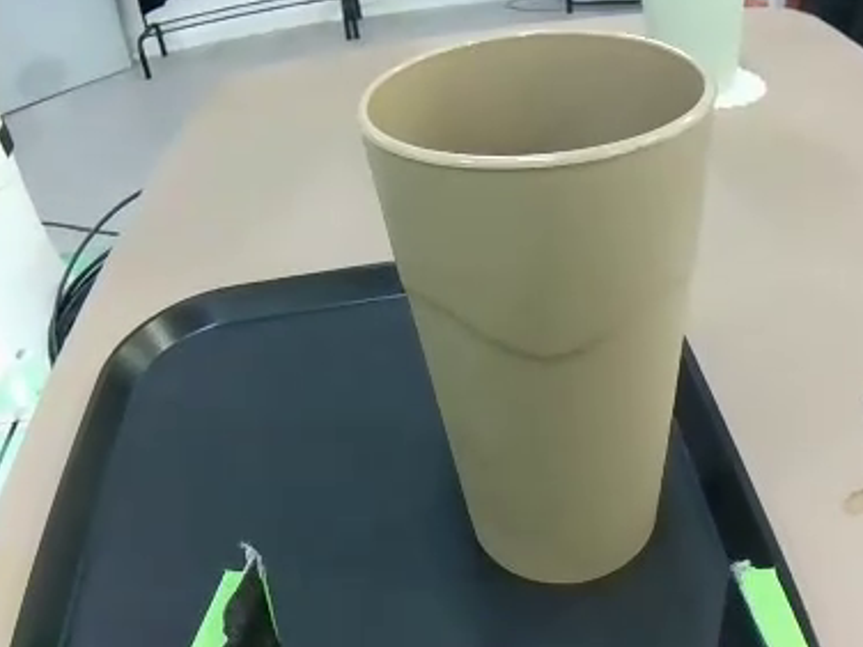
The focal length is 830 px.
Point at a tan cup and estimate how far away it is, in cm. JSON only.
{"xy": [579, 283], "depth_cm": 18.1}
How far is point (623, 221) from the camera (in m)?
0.172
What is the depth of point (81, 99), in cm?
351.7
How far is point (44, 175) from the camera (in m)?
2.822
